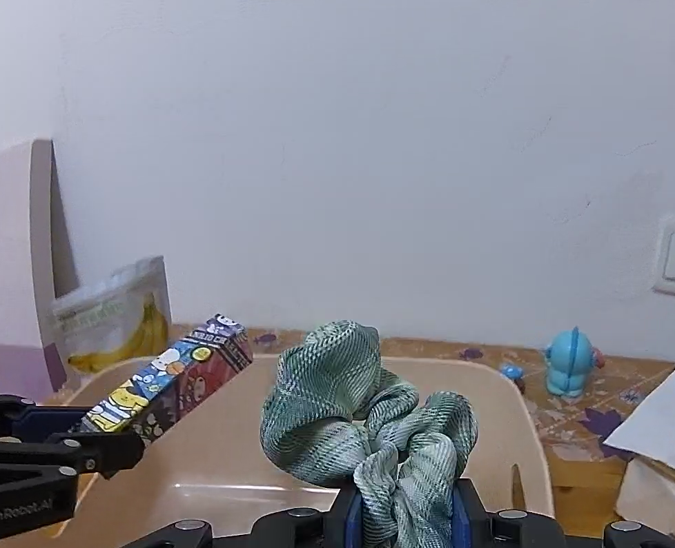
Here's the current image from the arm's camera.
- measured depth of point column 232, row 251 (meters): 0.637
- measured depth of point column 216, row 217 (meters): 0.627
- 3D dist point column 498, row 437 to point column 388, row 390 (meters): 0.194
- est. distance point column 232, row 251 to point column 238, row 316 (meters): 0.089
